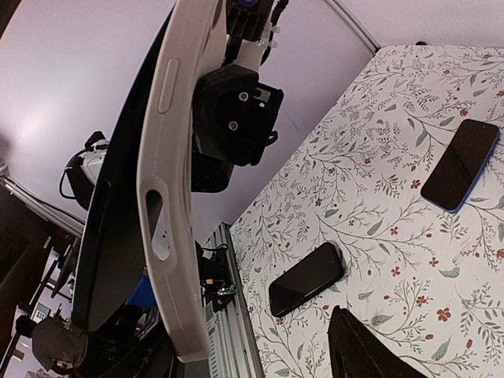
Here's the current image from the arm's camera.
**The phone at (x=449, y=185) sideways from the fingers: how far?**
Right: 26.1 cm.

**Teleop check — nudging the hand 10 cm forward, would it still be short of the phone at (x=449, y=185)?**
Yes.

